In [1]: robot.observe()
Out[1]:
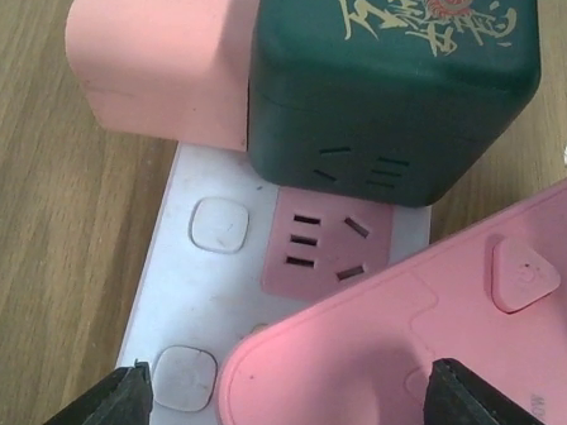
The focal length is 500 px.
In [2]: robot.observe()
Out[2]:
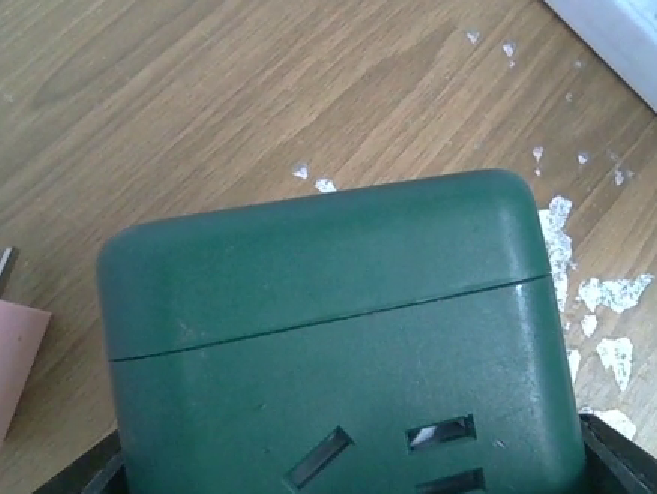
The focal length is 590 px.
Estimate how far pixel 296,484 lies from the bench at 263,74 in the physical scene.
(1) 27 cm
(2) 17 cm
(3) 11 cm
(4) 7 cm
2
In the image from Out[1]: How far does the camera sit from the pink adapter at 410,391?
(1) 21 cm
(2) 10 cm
2
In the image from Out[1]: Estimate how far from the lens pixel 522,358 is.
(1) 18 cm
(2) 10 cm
2
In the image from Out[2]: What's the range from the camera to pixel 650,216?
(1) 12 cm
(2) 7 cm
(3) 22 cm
3
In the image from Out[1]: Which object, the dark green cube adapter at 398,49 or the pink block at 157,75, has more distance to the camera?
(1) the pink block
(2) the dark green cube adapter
1
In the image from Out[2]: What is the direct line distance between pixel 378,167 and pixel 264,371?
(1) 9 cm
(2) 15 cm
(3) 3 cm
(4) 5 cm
2
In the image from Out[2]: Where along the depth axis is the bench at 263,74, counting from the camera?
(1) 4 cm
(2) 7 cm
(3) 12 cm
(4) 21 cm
4
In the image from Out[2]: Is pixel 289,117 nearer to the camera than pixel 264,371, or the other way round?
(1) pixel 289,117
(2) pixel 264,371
2
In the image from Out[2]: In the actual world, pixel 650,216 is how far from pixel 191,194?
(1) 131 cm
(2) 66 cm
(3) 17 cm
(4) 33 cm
3
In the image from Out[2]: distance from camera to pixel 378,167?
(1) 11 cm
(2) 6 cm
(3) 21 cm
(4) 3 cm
3
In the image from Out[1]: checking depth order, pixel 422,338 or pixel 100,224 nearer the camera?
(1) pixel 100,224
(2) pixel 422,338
2
